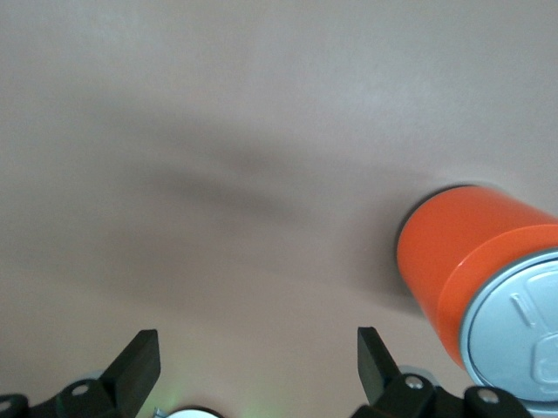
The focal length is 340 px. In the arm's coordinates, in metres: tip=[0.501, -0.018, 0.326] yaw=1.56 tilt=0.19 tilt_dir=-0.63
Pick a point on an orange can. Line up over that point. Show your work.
Orange can: pixel (477, 250)
Going straight down, the gripper lands at: (296, 191)
Gap right in the image ~ 0.176 m
Gap up in the image ~ -0.018 m
Image right, in the arm's axes = (cos(yaw), sin(yaw)) = (cos(1.56), sin(1.56)) = (0.011, 1.000)
Image up, in the arm's axes = (-sin(yaw), cos(yaw)) = (-1.000, 0.011)
Move = gap right * image right + gap up * image up = 0.176 * (0.011, 1.000) + (-0.018) * (-1.000, 0.011) = (0.020, 0.176) m
Target = tip + move = (0.501, -0.018) + (0.020, 0.176) = (0.521, 0.158) m
Length of the move = sqrt(0.020**2 + 0.176**2) = 0.177 m
Already lined up (within 0.02 m)? 0.177 >= 0.02, so no
